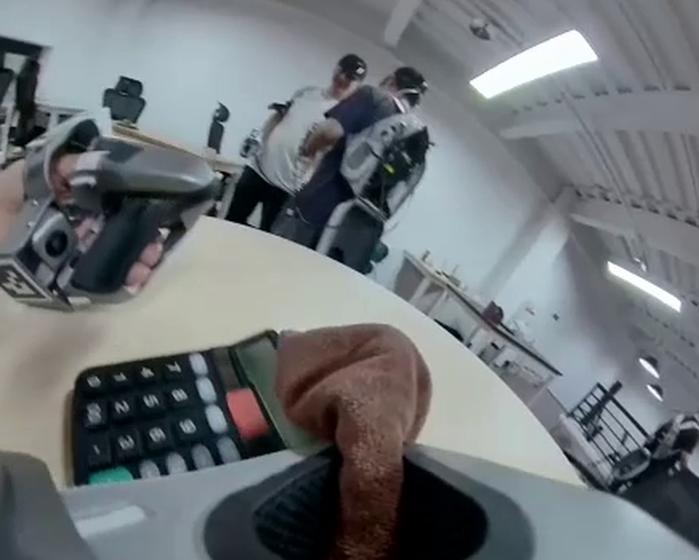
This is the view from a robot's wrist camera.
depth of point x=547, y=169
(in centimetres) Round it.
Approx. 280 cm.
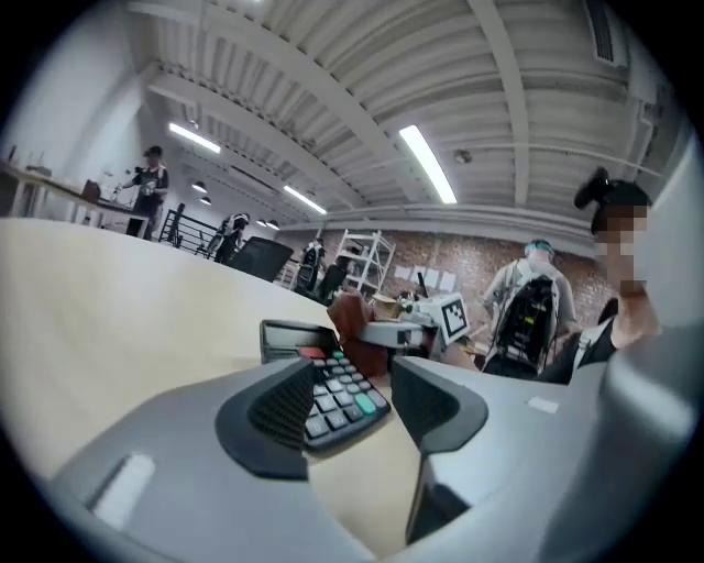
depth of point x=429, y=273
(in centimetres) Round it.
Approx. 274 cm.
